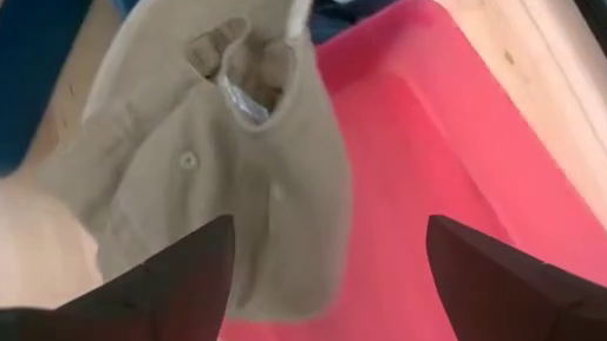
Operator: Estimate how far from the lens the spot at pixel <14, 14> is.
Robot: About 209 mm.
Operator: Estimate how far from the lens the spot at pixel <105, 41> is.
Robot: About 276 mm.
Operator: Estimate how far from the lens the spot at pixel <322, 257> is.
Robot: About 167 mm.
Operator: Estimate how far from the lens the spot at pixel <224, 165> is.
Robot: About 179 mm.
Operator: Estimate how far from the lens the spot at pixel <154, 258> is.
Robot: About 74 mm.
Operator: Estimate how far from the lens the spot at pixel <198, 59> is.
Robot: About 188 mm.
